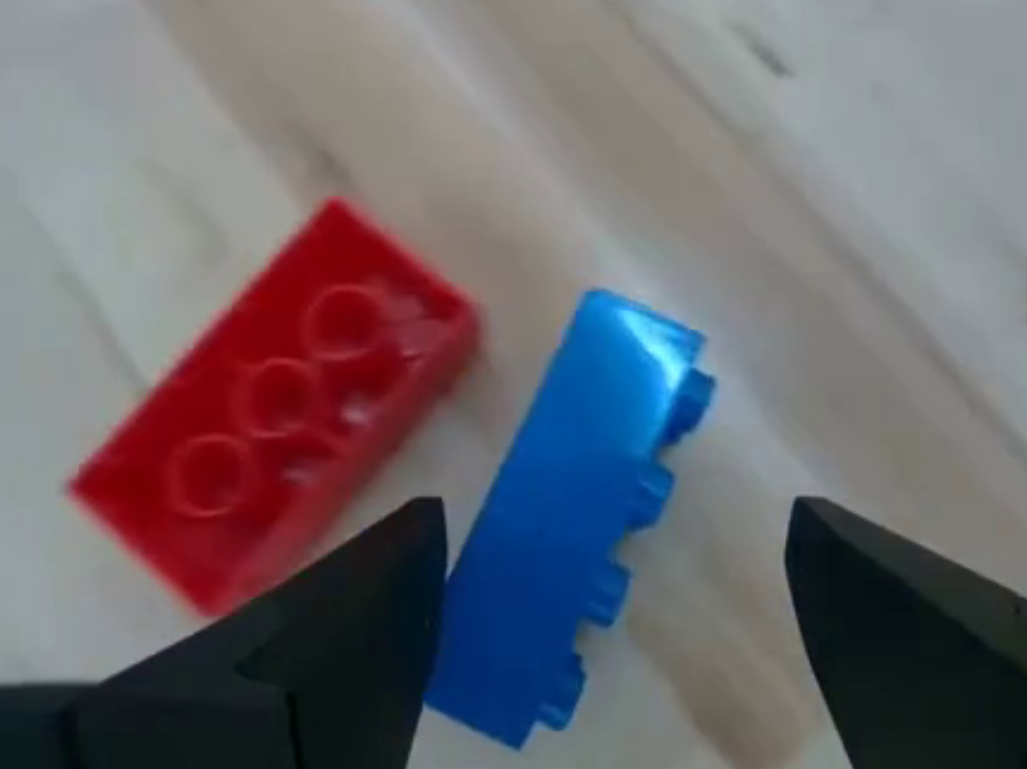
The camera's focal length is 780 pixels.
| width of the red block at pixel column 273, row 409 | 35 mm. |
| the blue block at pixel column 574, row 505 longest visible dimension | 63 mm. |
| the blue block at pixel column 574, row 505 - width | 20 mm. |
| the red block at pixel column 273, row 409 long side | 62 mm. |
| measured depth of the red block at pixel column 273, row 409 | 121 mm. |
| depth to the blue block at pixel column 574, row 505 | 108 mm. |
